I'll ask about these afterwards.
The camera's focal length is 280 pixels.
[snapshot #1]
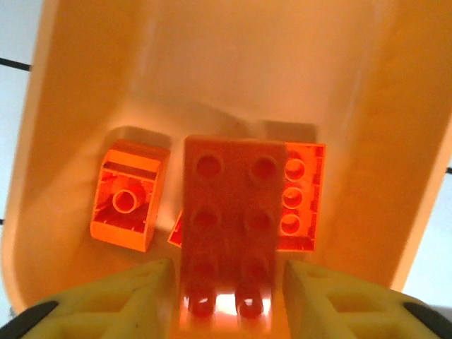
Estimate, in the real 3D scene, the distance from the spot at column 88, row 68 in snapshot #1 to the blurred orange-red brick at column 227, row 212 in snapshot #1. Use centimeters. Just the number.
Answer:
10.0
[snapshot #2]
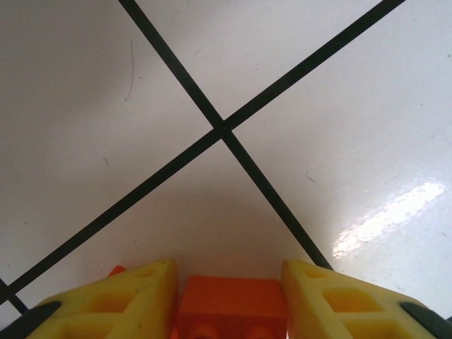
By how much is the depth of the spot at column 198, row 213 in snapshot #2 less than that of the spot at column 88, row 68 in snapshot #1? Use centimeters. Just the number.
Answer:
3.8
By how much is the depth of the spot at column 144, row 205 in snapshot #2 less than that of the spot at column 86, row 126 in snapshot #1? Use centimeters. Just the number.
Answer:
4.7
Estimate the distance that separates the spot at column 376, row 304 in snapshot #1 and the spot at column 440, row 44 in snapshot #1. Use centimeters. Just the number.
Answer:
11.5
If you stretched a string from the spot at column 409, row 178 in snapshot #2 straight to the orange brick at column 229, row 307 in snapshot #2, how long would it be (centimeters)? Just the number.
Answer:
6.9
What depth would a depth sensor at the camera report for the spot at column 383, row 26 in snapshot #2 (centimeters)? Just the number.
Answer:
8.1
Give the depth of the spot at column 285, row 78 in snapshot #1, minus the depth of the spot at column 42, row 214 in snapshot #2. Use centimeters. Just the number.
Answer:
7.0
